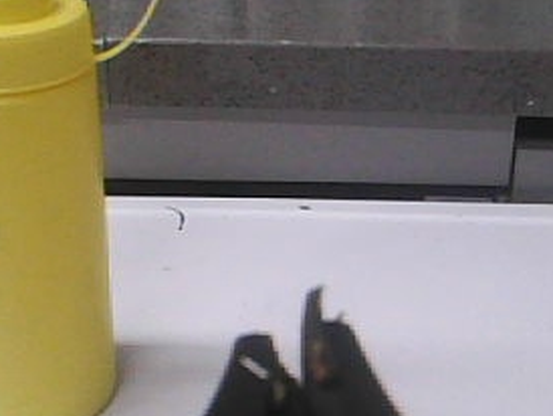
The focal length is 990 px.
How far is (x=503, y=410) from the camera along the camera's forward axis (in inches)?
16.13

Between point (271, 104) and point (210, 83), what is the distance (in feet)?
0.115

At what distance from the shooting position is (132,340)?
449mm

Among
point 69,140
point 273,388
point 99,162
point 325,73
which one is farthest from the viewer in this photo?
point 325,73

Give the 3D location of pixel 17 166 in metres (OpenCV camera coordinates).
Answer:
(-0.087, -0.014, 0.333)

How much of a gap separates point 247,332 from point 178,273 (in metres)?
0.061

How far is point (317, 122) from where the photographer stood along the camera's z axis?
1.826ft

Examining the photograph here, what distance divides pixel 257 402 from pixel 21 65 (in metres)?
0.249

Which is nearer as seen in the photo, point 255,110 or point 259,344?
point 259,344

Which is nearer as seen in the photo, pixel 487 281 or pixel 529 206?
pixel 487 281

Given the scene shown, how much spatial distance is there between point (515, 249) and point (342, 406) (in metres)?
0.446

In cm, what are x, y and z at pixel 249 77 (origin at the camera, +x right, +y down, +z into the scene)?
(-1.5, -7.1, 53.5)

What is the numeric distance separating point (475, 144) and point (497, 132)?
14 millimetres

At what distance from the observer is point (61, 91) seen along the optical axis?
331mm

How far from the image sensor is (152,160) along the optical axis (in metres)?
0.573

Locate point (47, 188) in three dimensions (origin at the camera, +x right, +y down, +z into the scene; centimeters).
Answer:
(-7.8, -0.7, 33.9)

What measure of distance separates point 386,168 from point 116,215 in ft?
0.513

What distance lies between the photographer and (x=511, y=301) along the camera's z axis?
0.480 m

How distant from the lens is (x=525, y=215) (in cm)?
55.5

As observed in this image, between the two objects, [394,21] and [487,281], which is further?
[394,21]

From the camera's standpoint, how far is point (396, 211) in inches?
22.01

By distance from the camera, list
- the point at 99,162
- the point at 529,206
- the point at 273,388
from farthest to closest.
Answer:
the point at 529,206
the point at 99,162
the point at 273,388

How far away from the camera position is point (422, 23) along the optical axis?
56.2 cm
